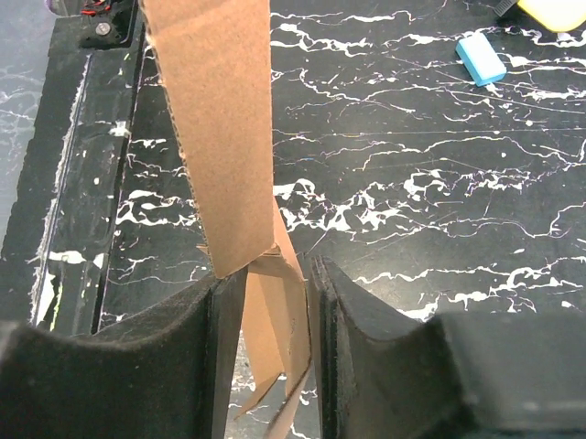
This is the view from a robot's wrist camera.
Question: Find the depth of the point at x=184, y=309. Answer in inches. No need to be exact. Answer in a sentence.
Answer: From the lens, the point at x=184, y=309 is about 3 inches away.

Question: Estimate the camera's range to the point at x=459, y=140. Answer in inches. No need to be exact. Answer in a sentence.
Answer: By my estimate, the point at x=459, y=140 is 15 inches from the camera.

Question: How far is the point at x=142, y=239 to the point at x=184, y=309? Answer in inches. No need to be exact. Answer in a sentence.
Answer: Measured point to point, the point at x=142, y=239 and the point at x=184, y=309 are 13 inches apart.

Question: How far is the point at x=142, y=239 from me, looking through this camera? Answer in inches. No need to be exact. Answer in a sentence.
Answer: From the lens, the point at x=142, y=239 is about 15 inches away.

